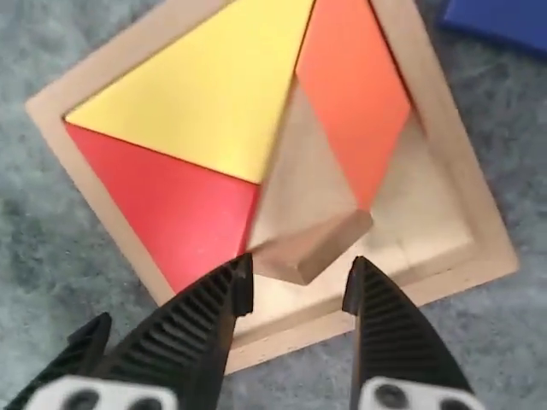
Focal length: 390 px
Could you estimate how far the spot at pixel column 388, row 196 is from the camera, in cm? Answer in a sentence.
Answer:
Seen from the camera, the spot at pixel column 388, row 196 lies at a depth of 13.0 centimeters.
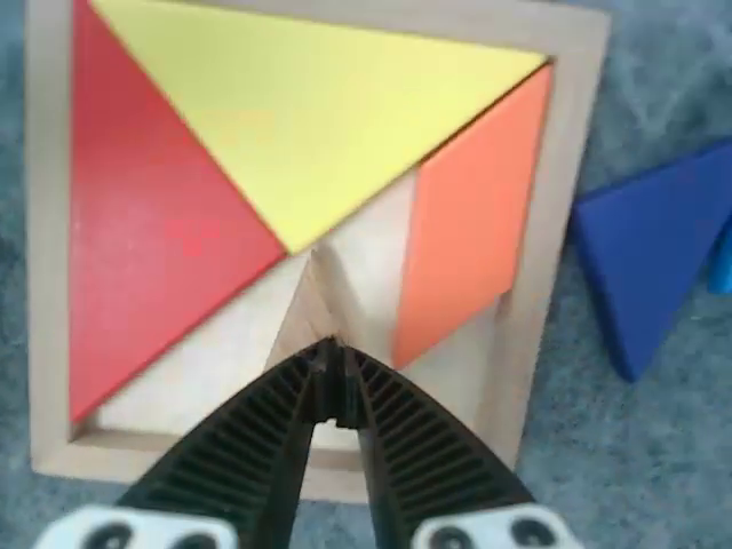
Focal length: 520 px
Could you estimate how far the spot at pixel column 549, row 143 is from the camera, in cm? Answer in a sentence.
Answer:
Seen from the camera, the spot at pixel column 549, row 143 lies at a depth of 11.1 centimeters.
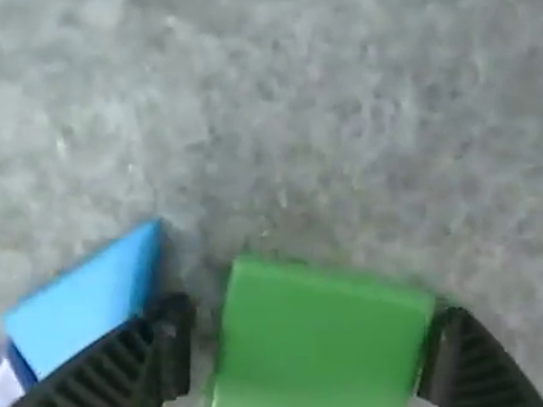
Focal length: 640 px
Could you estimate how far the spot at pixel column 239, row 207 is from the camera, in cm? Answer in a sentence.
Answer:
Seen from the camera, the spot at pixel column 239, row 207 lies at a depth of 11.6 centimeters.
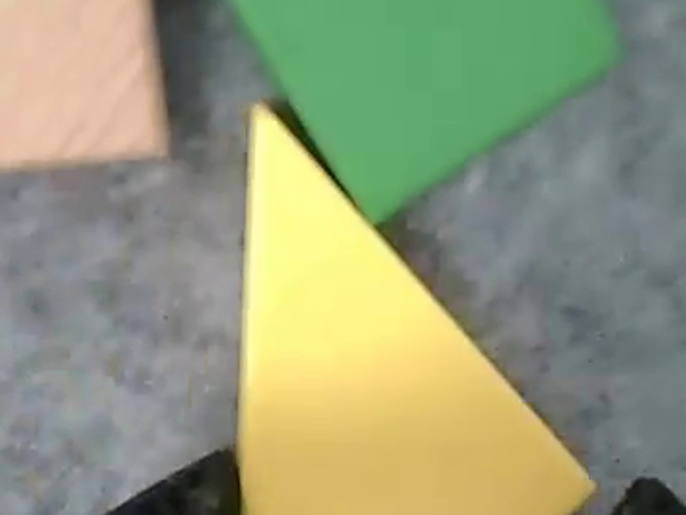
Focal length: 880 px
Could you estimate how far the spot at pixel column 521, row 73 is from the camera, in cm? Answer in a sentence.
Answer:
Seen from the camera, the spot at pixel column 521, row 73 lies at a depth of 10.4 centimeters.
